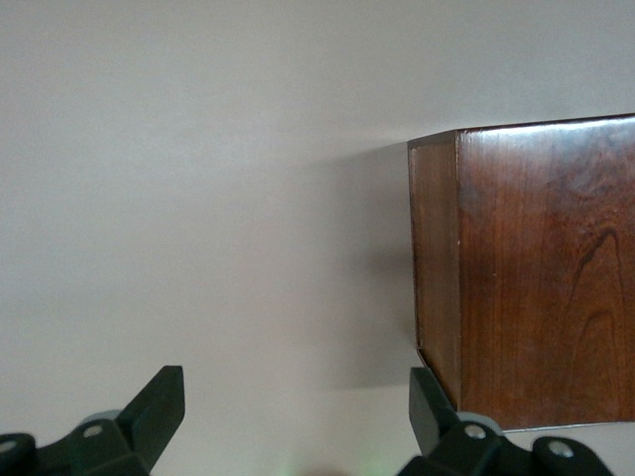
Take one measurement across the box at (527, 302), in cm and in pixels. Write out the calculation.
Real span: about 33.7 cm
Opposite edges: (520, 125), (533, 426)
Span in pixels = sqrt((533 - 520)^2 + (426 - 125)^2) = 301 px
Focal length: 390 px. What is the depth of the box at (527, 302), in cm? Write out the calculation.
Distance from the camera = focal length * real span / span in pixels = 390 * 33.7 / 301 = 43.7 cm
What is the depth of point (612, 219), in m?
0.393
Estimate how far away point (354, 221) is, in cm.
60.7
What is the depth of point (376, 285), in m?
0.628
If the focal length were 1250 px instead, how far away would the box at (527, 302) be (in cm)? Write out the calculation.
Distance from the camera = focal length * real span / span in pixels = 1250 * 33.7 / 301 = 140.0 cm
